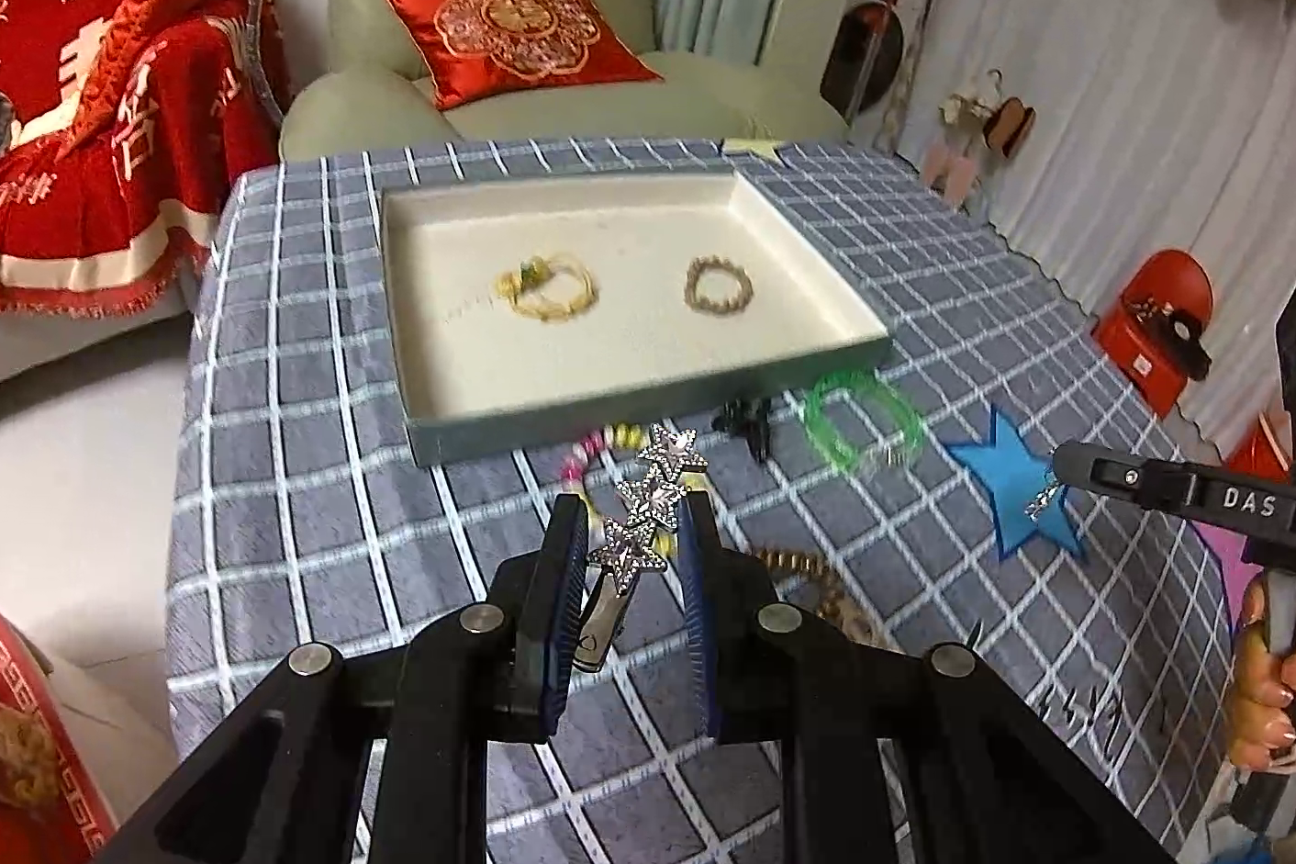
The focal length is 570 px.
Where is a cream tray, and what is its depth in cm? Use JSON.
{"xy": [486, 380], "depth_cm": 29.0}
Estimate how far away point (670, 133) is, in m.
0.821
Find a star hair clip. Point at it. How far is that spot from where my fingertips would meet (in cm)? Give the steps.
Where the fingertips would meet: at (632, 512), depth ≈ 13.1 cm
Star hair clip: at (634, 546), depth ≈ 12.7 cm
Ahead = object depth − fingertip depth = 12.7 − 13.1 = -0.4 cm
Right of the fingertips ≈ 0.0 cm
Down from the fingertips ≈ 0.8 cm
Distance = √(ahead² + right² + down²) = √((-0.4)² + 0.0² + 0.8²) = 0.9 cm
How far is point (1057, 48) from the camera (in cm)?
154.5
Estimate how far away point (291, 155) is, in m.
0.582
